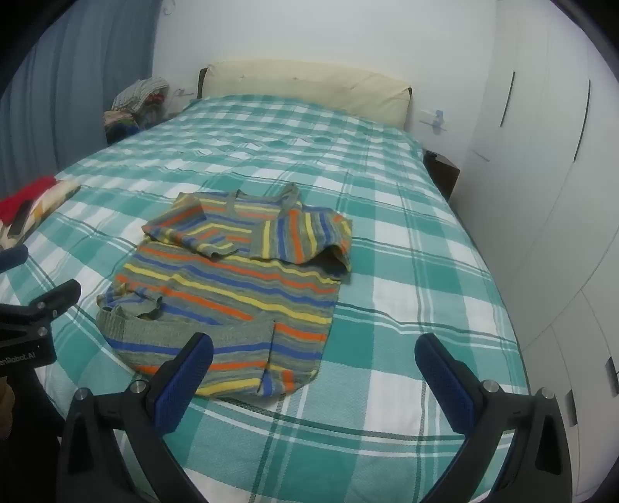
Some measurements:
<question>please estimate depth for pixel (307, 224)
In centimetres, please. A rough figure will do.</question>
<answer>around 44 cm</answer>
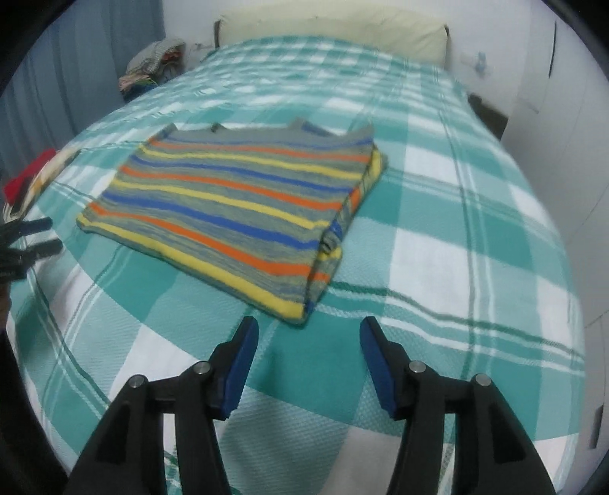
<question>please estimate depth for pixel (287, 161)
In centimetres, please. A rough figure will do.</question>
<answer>around 26 cm</answer>
